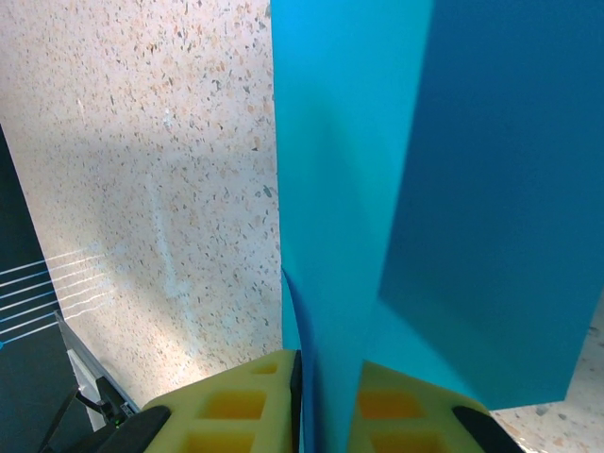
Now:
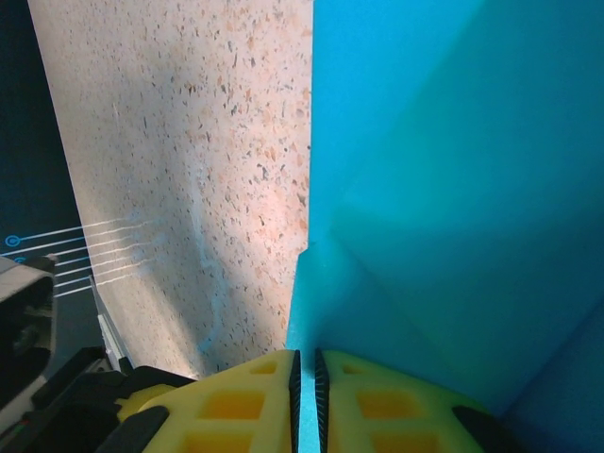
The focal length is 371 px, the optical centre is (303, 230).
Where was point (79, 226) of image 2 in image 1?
[42, 260]
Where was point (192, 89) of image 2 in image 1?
[153, 48]
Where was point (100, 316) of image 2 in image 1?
[70, 351]
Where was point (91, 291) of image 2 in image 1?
[57, 327]
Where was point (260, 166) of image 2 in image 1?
[213, 82]
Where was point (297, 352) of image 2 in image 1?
on the gripper
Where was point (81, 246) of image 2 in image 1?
[45, 281]
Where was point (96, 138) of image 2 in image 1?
[60, 145]
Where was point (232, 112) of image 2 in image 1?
[188, 50]
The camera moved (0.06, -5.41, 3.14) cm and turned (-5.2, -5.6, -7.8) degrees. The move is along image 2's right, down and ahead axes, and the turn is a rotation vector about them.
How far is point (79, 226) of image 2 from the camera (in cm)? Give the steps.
Same point in image 1: (42, 260)
Lens distortion: small
With the camera's turn undone = (42, 260) rotated by (5.2, 5.6, 7.8) degrees = (93, 194)
Shift in y = 194 - 226 = -32 px
Pixels from centre = 194 - 230 = -36 px
Depth = (focal length * move down - pixels from centre * move ahead) / shift = (371 * (-5.41) - (-36) * 3.14) / (-32) = (-2007.11 - (-113.04)) / (-32) = -1894.07 / (-32) = 59.2 cm
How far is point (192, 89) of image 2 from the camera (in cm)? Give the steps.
Same point in image 1: (153, 48)
Lens distortion: small
With the camera's turn undone = (153, 48) rotated by (5.2, 5.6, 7.8) degrees = (216, -6)
Shift in y = -6 - 89 = -95 px
Pixels from centre = -6 - 230 = -236 px
Depth = (focal length * move down - pixels from centre * move ahead) / shift = (371 * (-5.41) - (-236) * 3.14) / (-95) = (-2007.11 - (-741.04)) / (-95) = -1266.07 / (-95) = 13.3 cm
